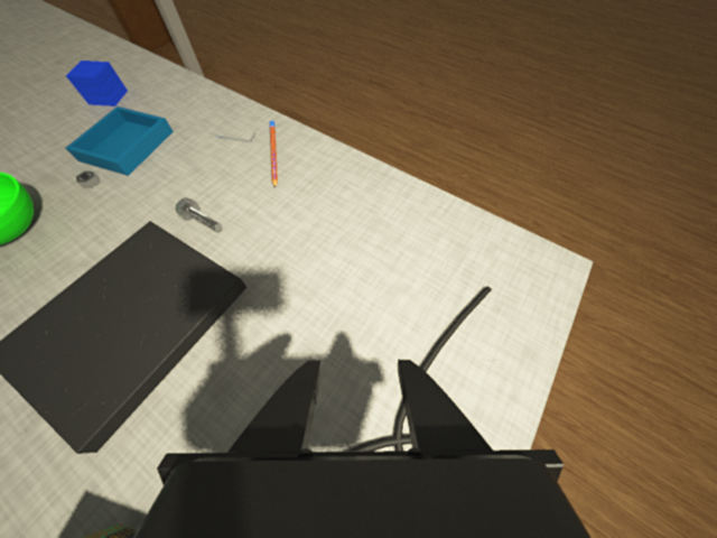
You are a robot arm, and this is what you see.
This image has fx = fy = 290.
Image up/down needed from the tool axis for the pencil @ column 273, row 154 ... Up
the nut @ column 87, row 179 in-plane end effector correction ... Left by 13.1 inches, then up by 2.8 inches
fingertip centering move for the hex key @ column 238, row 138 ... Left by 6.7 inches, then up by 4.7 inches
end effector approach distance the hex key @ column 238, row 138 ... 13.0 inches
